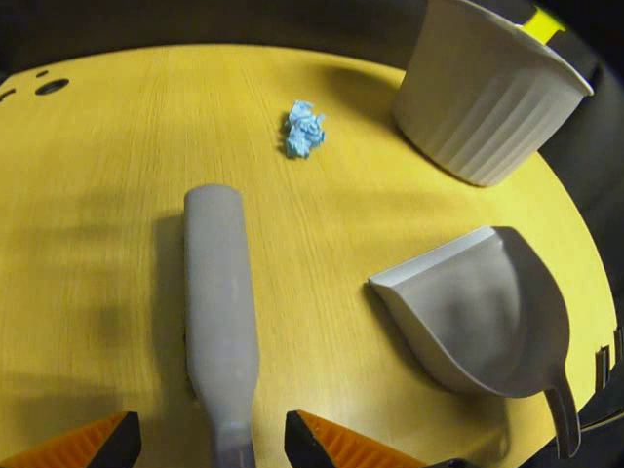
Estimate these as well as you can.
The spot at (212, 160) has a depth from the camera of 26.6 cm.
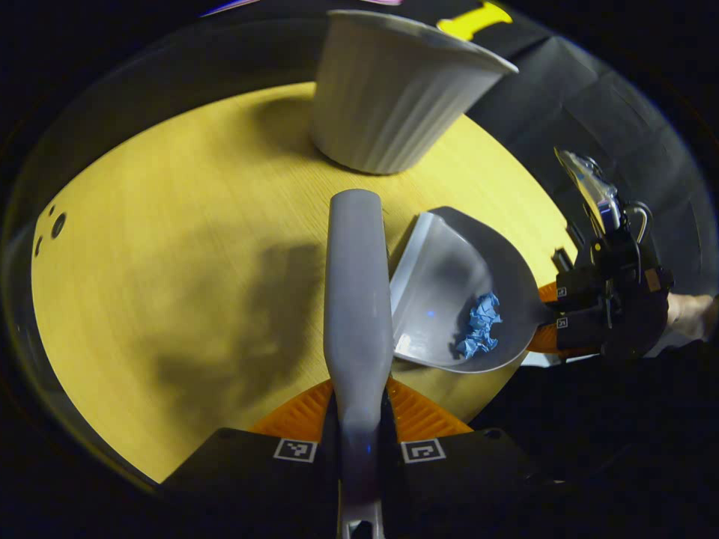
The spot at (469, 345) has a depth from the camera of 22.9 cm.
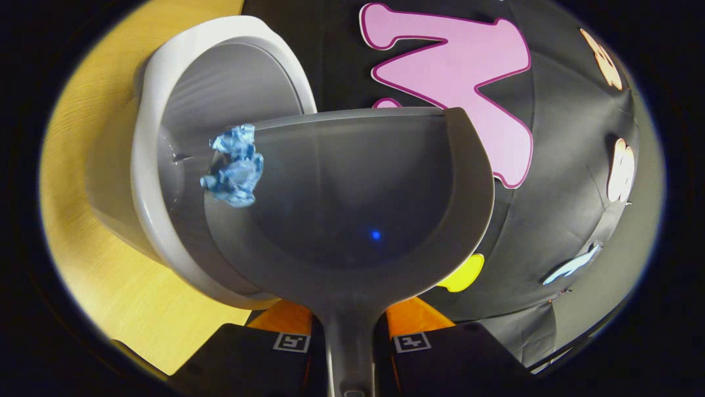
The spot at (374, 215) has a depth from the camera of 14.1 cm.
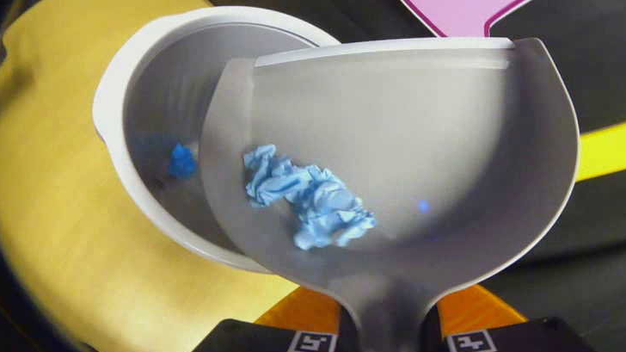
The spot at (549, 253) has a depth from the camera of 53.2 cm.
